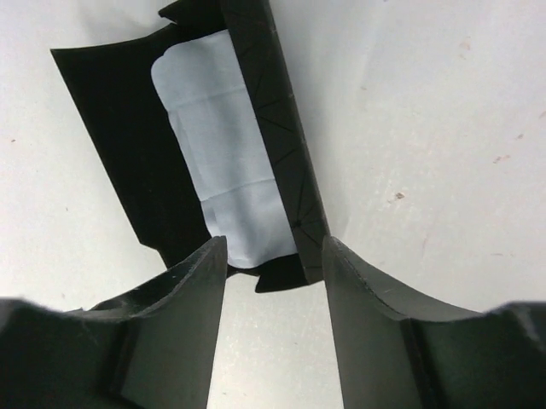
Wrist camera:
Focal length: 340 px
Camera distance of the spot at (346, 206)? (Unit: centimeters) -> 20.8 cm
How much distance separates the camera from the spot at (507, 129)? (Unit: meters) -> 0.182 m
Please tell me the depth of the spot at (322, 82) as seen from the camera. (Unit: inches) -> 7.3 in
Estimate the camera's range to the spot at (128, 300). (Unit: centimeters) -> 8.0 cm
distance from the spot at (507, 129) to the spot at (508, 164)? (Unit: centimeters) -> 2.0 cm
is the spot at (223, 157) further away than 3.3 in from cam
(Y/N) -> Y
